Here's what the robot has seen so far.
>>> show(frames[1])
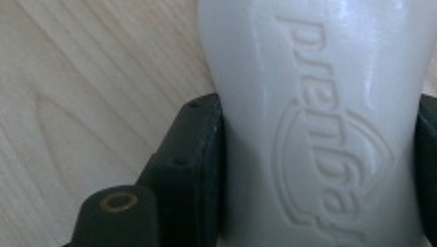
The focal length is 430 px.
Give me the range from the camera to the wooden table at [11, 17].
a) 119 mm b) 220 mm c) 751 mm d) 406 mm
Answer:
a)
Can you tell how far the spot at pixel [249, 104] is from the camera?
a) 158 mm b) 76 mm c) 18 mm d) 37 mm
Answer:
b)
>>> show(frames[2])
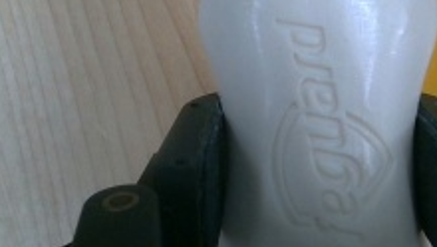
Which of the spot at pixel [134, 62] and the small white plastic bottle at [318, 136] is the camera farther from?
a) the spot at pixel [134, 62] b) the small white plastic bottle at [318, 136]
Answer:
a)
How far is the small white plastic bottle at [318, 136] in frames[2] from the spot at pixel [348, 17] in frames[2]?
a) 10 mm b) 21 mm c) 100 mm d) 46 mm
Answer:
b)
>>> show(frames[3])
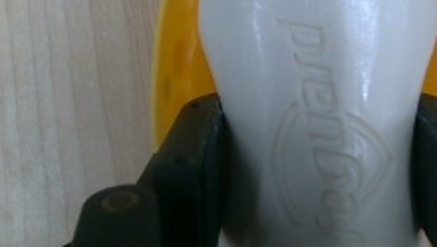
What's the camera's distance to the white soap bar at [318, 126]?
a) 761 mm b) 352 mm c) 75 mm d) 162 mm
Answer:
c)
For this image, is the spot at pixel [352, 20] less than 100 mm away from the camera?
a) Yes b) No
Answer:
a)
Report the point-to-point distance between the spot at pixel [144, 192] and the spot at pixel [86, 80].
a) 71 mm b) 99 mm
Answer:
b)
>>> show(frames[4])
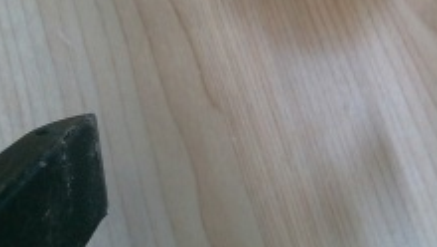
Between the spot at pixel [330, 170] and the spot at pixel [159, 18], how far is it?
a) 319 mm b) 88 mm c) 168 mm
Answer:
b)
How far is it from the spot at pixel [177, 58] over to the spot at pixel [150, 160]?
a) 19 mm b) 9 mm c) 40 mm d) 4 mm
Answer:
c)
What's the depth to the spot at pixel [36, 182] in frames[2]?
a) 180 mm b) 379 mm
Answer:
a)
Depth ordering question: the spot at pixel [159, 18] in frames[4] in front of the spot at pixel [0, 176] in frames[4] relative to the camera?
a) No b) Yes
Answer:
a)
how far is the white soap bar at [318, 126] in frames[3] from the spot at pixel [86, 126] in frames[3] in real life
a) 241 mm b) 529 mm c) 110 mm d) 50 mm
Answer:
c)
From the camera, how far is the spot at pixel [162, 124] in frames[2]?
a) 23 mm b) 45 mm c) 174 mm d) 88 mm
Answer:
c)
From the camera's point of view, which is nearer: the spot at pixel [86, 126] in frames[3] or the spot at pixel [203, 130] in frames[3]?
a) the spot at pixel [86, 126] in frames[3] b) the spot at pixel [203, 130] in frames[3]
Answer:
b)
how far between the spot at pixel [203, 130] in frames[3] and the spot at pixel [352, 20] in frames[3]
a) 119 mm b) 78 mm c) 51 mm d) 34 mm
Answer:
d)
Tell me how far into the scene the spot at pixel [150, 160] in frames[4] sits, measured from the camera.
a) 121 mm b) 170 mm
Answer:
b)
